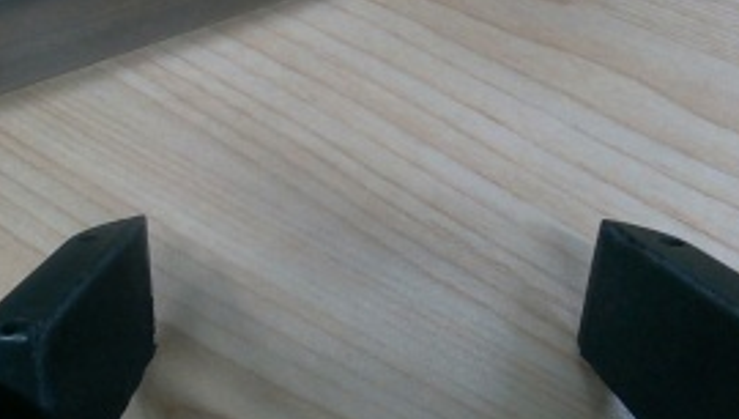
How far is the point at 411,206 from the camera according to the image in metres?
0.119

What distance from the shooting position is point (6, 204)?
113 mm

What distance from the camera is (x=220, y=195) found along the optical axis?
0.384 feet

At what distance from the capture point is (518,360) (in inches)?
4.11

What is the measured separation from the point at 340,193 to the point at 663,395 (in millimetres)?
65

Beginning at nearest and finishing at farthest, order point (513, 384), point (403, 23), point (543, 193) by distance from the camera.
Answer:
point (513, 384)
point (543, 193)
point (403, 23)

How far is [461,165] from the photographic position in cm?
12.5

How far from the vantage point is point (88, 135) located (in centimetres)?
12.3

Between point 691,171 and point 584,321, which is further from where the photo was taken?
point 691,171

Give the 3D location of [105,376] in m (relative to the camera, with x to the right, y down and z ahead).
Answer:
(-0.034, 0.021, 0.073)

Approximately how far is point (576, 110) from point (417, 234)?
0.047 meters

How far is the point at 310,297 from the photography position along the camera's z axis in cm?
10.8

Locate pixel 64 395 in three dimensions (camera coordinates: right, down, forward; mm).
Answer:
(-34, 21, 62)

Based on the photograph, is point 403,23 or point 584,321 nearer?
point 584,321

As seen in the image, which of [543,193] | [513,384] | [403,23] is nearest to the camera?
[513,384]

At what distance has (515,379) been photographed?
103mm

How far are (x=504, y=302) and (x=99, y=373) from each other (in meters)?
0.070

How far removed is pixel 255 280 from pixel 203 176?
26 mm

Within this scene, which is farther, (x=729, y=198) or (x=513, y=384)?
(x=729, y=198)

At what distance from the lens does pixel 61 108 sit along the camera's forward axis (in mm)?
126

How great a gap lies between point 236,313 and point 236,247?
1.3 cm

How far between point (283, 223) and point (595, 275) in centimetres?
5.6

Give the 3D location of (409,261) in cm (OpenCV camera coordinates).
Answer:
(0.7, 1.0, 11.3)
